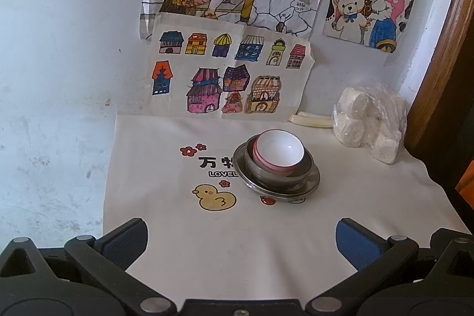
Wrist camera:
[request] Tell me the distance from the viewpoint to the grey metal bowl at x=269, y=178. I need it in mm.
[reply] ~475 mm
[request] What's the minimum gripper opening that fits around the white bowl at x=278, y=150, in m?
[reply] ~0.085 m
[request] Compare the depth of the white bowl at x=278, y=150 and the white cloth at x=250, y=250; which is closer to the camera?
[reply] the white cloth
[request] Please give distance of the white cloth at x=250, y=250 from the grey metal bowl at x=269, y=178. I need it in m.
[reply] ~0.126 m
